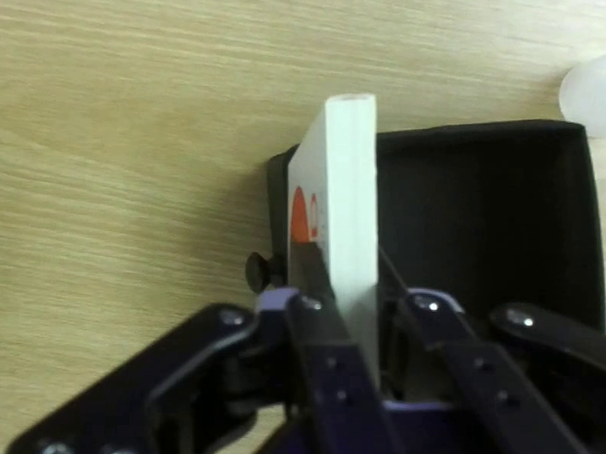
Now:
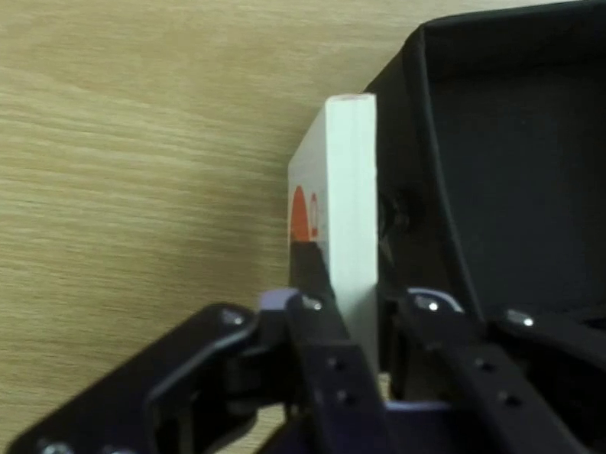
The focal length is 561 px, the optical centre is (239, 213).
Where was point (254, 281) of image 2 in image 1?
[171, 306]
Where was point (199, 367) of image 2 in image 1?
on the gripper
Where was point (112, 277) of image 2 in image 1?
[62, 297]
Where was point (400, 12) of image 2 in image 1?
[307, 92]
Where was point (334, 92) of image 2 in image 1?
[247, 158]
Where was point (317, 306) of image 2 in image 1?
on the gripper
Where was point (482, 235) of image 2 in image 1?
hidden
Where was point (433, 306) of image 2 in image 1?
on the gripper
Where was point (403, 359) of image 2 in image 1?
on the gripper
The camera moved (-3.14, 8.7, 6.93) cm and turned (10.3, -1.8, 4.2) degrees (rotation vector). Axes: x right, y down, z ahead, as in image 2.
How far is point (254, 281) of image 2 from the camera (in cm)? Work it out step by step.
In image 1: (171, 306)
Lens distortion: small
With the camera's turn undone = (171, 306) rotated by (-10.3, 1.8, -4.2) degrees = (197, 418)
Disparity in y = 418 - 281 = 137 px
Pixels from centre = 418 - 213 = 205 px
Depth = (focal length * move down - pixels from centre * move ahead) / disparity = (561 * 8.7 - 205 * 6.93) / 137 = (4880.7 - 1420.65) / 137 = 3460.05 / 137 = 25.3 cm
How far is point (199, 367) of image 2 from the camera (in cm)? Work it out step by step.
In image 1: it moves with the camera, so can't triangulate
Estimated depth ~ 10.4 cm
